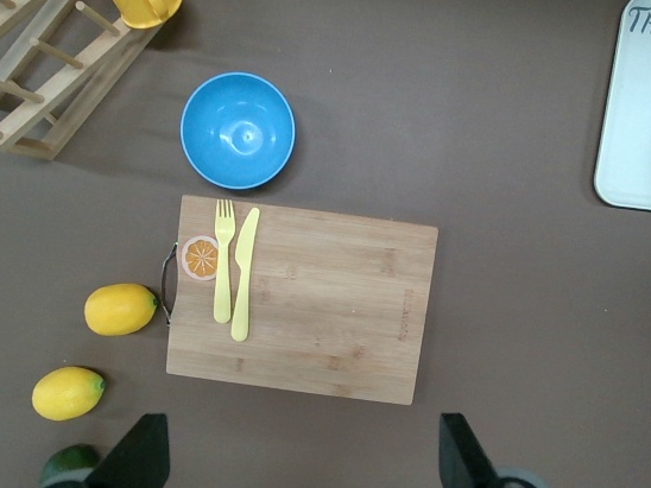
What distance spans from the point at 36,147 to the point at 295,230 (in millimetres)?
331

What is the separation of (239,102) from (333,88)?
0.390 ft

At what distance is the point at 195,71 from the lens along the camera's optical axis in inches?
23.18

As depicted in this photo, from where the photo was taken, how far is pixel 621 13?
1.856ft

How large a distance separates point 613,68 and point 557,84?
71 millimetres

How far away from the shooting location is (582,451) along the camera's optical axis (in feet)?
2.007

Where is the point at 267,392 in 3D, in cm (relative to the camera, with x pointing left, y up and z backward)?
(7.8, -20.0, -61.9)

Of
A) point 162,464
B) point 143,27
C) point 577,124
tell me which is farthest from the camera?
point 577,124

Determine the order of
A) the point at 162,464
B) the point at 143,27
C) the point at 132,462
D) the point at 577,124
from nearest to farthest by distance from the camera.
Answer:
1. the point at 132,462
2. the point at 162,464
3. the point at 143,27
4. the point at 577,124

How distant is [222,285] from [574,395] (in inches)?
19.29

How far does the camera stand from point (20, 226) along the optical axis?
613mm

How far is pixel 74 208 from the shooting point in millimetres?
608

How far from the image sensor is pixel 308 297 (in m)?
0.591

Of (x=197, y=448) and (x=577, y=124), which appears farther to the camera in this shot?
(x=197, y=448)

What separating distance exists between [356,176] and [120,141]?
309 mm

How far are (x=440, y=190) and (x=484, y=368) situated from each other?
24.5 centimetres

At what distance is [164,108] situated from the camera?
1.948ft

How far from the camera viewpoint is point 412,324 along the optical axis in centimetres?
59.0

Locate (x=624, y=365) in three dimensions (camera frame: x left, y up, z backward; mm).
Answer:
(-399, -162, -600)

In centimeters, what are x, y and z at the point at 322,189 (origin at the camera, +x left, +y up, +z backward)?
(0.4, 7.0, -59.5)

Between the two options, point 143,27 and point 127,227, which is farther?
point 127,227

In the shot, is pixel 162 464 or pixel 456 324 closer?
pixel 162 464

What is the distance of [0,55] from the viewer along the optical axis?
0.595 m
